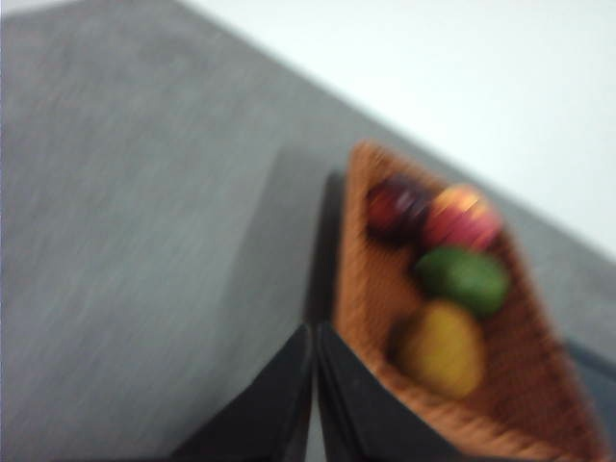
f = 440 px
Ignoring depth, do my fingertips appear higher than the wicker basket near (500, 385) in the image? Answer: Yes.
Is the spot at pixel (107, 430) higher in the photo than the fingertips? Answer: No.
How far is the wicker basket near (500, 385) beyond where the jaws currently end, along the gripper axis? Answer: 17.4 cm more.
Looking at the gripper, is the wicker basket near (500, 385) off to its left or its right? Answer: The answer is right.
